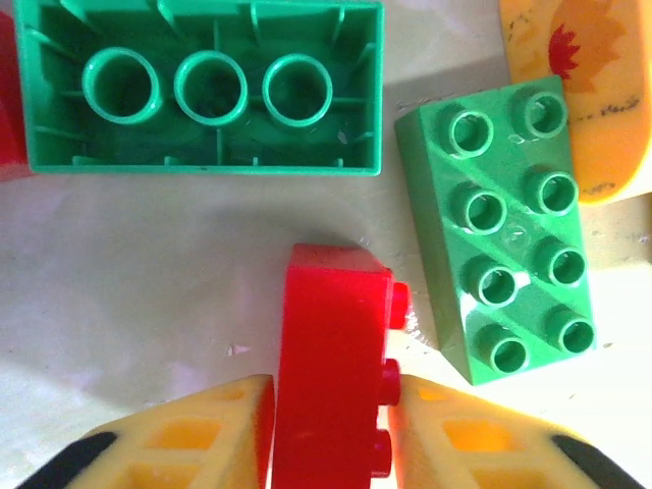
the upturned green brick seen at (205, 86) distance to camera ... 0.08 m.
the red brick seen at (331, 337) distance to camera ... 0.07 m.
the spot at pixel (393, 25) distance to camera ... 0.10 m.
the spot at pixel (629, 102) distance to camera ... 0.07 m.
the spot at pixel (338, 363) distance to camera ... 0.07 m.
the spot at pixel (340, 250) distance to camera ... 0.09 m.
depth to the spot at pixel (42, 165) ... 0.07 m.
